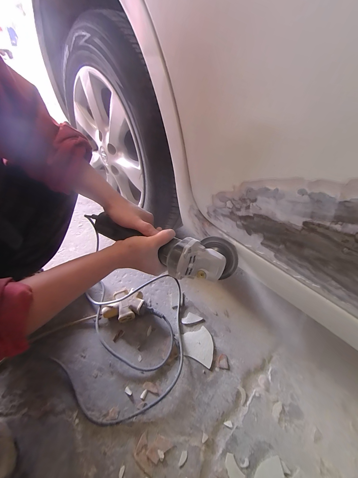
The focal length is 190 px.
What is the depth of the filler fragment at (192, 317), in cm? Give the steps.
Edge pixels: (181, 322), (204, 320)
True size ~ 6.6 cm
Apparent size = sqrt((204 - 181)**2 + (322 - 320)**2) = 23 px
Distance from the camera = focal length * true size / apparent size = 190 * 6.6 / 23 = 54.5 cm
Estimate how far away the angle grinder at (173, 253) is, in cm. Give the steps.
Edge pixels: (84, 216), (235, 249)
True size ~ 30.6 cm
Apparent size = sqrt((235 - 84)**2 + (249 - 216)**2) = 155 px
Distance from the camera = focal length * true size / apparent size = 190 * 30.6 / 155 = 37.5 cm
